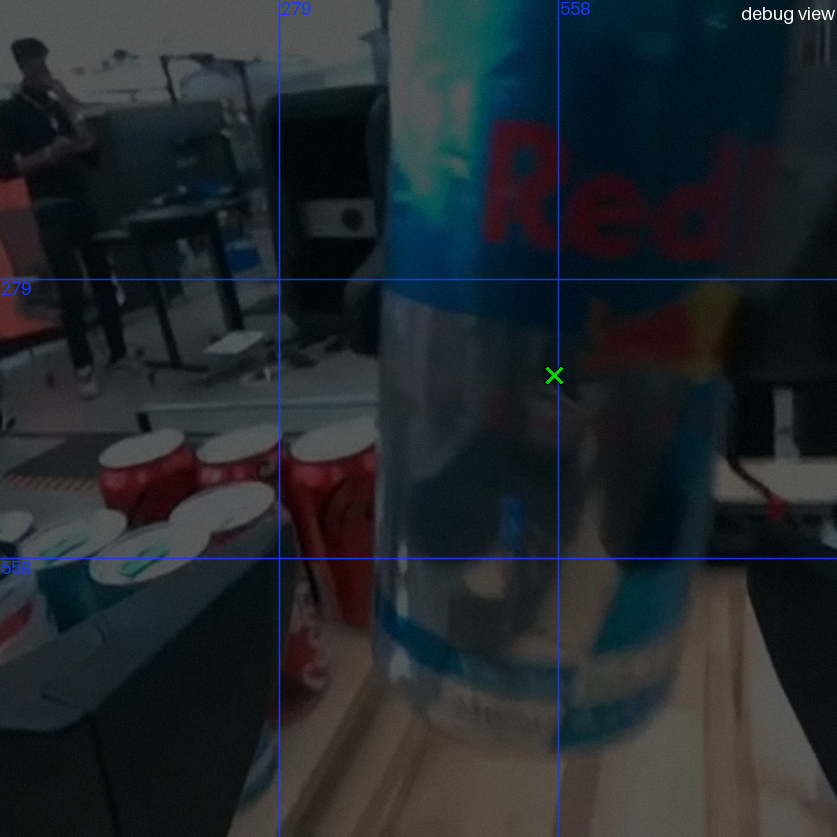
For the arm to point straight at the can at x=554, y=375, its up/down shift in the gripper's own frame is 31 mm up.
